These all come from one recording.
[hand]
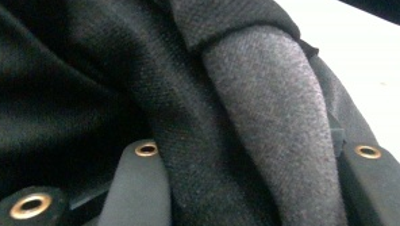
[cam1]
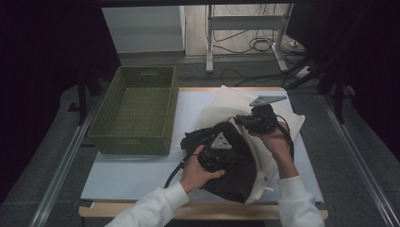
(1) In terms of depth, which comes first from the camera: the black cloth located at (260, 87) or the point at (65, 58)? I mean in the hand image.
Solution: the black cloth located at (260, 87)
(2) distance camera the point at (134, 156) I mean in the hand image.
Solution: 7.8cm
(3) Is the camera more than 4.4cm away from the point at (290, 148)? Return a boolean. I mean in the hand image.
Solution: true
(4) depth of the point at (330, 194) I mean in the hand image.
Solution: 6.3cm
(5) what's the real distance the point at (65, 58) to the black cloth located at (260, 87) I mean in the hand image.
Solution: 5.7cm
